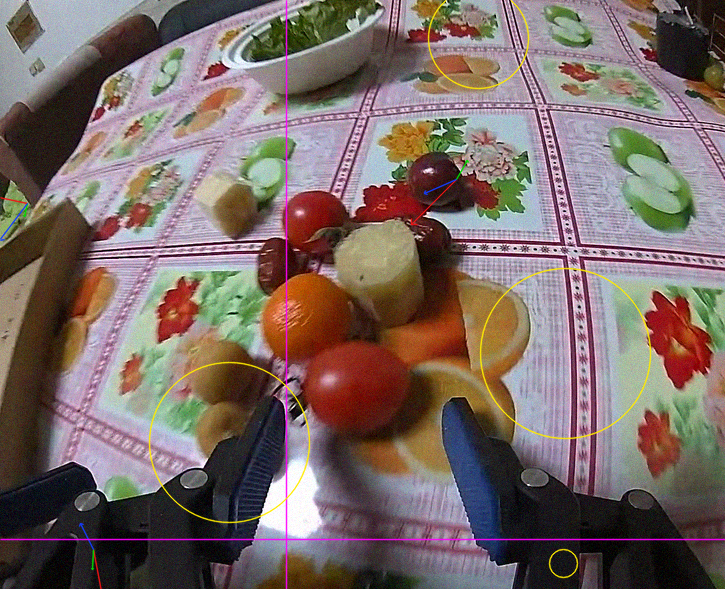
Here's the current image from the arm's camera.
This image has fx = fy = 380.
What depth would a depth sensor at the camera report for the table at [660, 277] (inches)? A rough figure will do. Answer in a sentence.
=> The table at [660, 277] has a depth from the camera of 5 inches.
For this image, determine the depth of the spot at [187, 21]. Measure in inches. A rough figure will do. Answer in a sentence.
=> The spot at [187, 21] has a depth from the camera of 46 inches.
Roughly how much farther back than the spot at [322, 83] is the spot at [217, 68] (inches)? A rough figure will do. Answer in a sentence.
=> How much farther the spot at [217, 68] is than the spot at [322, 83] from the camera: 4 inches.
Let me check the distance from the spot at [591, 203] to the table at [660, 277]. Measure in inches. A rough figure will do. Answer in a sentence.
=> The vector from the spot at [591, 203] to the table at [660, 277] has a length of 2 inches.
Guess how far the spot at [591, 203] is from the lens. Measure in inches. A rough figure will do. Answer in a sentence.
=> Looking through the camera, the spot at [591, 203] is about 7 inches away.
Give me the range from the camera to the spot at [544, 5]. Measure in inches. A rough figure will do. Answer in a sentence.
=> The estimated depth of the spot at [544, 5] from the camera is 11 inches.
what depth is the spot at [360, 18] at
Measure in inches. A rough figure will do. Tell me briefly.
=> The spot at [360, 18] is at a depth of 10 inches.
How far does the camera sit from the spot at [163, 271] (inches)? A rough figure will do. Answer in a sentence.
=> Along the camera's viewing axis, the spot at [163, 271] is 9 inches out.
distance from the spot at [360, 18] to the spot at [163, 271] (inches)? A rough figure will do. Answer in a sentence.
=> The distance separating the spot at [360, 18] and the spot at [163, 271] is roughly 10 inches.
